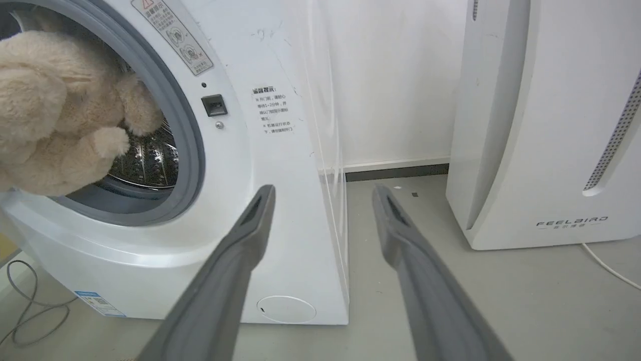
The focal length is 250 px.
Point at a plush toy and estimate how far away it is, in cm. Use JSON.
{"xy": [70, 96], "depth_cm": 25.7}
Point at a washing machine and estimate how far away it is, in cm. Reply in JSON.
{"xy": [228, 58], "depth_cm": 21.7}
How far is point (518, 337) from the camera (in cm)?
43.3
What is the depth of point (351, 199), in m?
0.85
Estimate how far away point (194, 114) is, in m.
0.28
